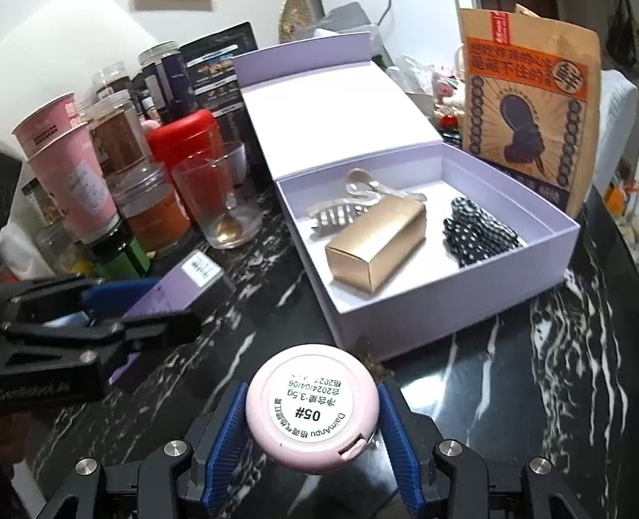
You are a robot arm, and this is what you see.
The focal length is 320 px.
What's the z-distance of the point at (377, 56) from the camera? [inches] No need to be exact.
24in.

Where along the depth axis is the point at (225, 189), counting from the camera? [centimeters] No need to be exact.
32cm.

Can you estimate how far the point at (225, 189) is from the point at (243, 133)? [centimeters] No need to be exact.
20cm.

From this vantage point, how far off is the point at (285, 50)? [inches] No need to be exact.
16in.

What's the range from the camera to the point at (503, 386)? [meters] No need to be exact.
0.17m.

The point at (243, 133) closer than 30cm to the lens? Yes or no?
No.

